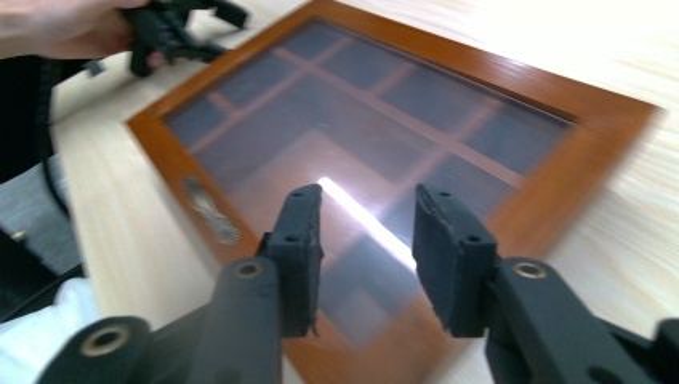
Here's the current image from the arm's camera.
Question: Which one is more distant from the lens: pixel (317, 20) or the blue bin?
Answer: I'd need a view that shows the blue bin, and this one doesn't.

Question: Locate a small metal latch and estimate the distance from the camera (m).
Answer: (210, 210), 0.202 metres

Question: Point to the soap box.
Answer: There isn't a soap box in this view.

